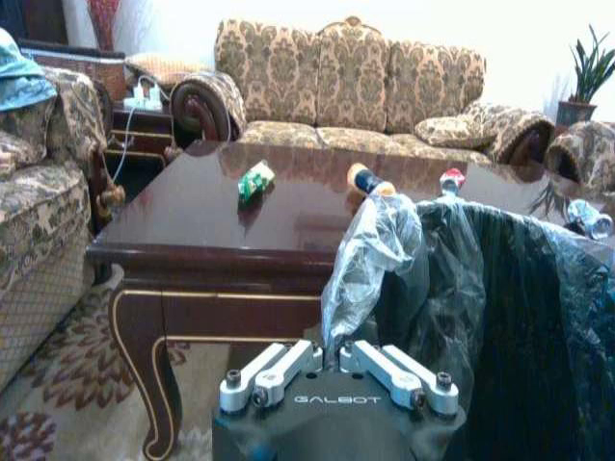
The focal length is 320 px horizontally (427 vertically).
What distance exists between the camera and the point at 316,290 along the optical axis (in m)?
0.731

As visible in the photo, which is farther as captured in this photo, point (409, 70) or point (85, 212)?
point (409, 70)

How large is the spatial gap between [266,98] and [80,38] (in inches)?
58.02

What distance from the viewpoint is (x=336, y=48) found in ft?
7.504

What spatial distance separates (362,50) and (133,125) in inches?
62.73

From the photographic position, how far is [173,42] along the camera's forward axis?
2434mm

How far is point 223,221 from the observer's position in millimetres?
748

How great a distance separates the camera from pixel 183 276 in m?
0.694

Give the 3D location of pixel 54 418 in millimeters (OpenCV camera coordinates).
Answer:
(-760, 423, 935)

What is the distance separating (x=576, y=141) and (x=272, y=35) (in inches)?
76.56

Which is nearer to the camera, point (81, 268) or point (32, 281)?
point (32, 281)

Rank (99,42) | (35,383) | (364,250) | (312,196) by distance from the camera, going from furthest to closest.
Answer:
(99,42) → (35,383) → (312,196) → (364,250)

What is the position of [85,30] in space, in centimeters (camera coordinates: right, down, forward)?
(-167.7, -113.4, 236.1)

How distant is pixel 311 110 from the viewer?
231.0 centimetres

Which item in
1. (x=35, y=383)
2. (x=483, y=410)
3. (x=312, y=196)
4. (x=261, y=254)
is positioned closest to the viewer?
(x=483, y=410)

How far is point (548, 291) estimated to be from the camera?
23.7 cm

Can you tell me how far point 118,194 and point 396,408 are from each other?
1.524 meters

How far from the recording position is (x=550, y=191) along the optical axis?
1.203m

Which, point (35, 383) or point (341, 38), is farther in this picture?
point (341, 38)

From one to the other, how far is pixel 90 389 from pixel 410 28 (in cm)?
272.1

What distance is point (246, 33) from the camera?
2203 millimetres

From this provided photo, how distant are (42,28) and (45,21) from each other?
44mm

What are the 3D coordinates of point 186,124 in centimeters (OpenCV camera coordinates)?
(-68.0, -44.7, 175.4)
